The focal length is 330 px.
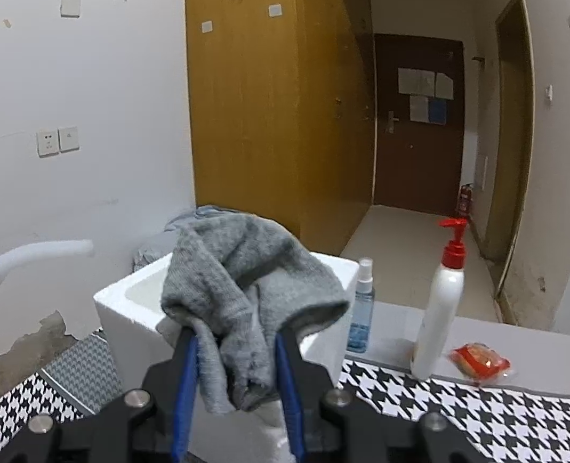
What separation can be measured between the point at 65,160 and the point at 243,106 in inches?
32.28

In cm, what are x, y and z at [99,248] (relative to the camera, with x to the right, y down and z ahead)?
(-73.4, 6.1, 115.0)

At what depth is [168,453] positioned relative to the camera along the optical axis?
5.8 centimetres

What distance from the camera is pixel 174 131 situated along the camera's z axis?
1.466 metres

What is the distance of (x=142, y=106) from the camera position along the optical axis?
1249 mm

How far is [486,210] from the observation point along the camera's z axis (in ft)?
8.460

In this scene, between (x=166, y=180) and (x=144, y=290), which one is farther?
(x=166, y=180)

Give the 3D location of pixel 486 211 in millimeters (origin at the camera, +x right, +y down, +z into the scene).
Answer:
(1861, -206, 2593)

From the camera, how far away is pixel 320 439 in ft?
0.223

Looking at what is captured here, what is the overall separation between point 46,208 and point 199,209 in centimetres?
85.7

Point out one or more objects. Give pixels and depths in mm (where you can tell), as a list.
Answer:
- foam box [236, 444]: 207 mm
- red packet [479, 362]: 354 mm
- small blue spray bottle [360, 311]
- crumpled grey cloth [241, 274]
- houndstooth tablecloth [476, 428]: 277 mm

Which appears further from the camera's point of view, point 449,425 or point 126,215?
point 126,215

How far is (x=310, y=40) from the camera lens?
4.495 ft

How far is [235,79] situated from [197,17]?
421 mm

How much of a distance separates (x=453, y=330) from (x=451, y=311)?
0.535 ft

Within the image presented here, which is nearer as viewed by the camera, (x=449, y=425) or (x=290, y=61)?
(x=449, y=425)

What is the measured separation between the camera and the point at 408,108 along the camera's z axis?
3.368 m

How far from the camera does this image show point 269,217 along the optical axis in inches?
61.88
